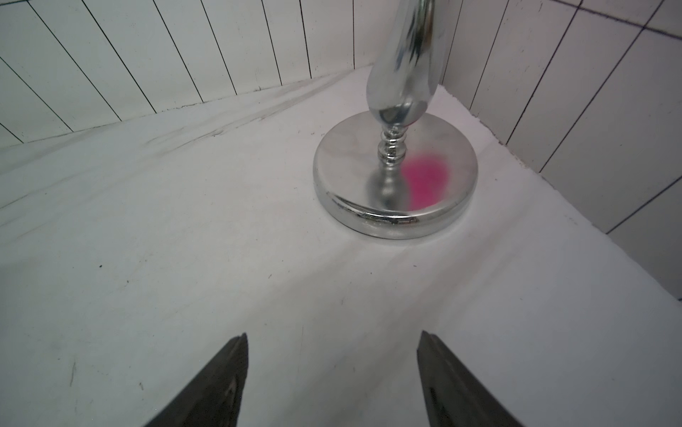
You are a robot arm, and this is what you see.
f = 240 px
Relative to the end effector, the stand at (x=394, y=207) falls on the right.
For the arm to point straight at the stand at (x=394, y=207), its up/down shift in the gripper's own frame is 0.8 centimetres up.
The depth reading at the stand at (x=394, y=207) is 18.8 centimetres.
